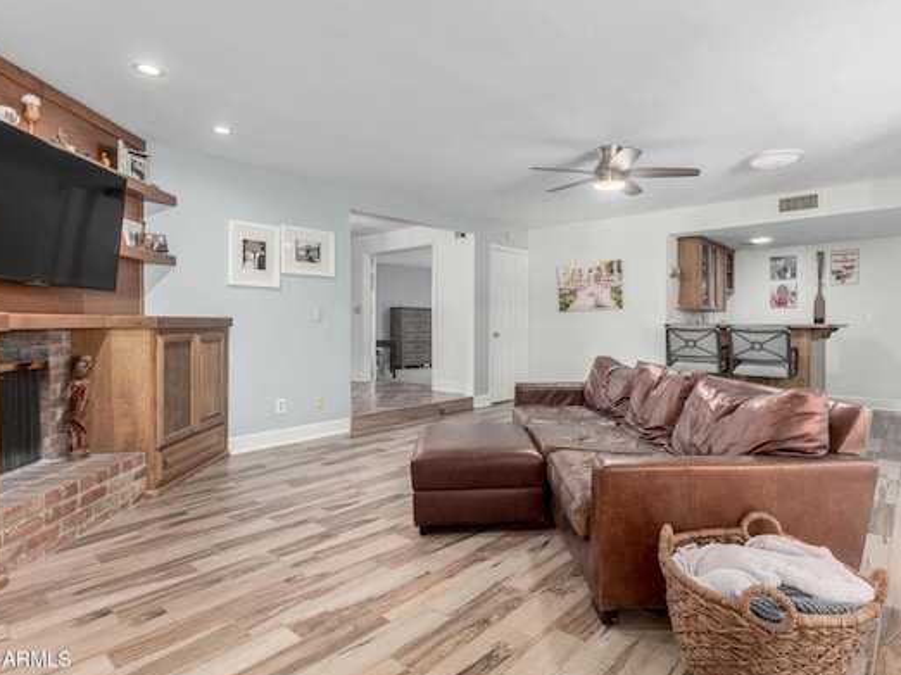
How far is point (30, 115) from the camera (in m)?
2.701
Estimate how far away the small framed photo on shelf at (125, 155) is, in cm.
344.9
